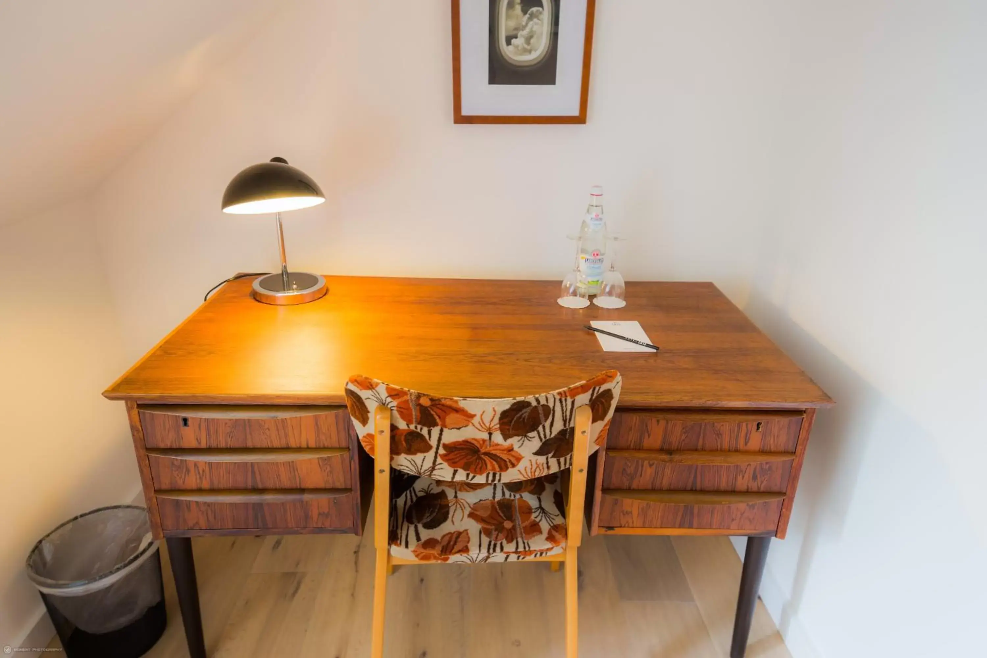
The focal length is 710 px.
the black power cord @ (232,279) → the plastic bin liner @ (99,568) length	0.79m
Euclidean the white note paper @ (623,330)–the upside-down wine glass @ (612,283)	0.22m
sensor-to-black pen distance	1.61m
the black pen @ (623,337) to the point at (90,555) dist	1.41m
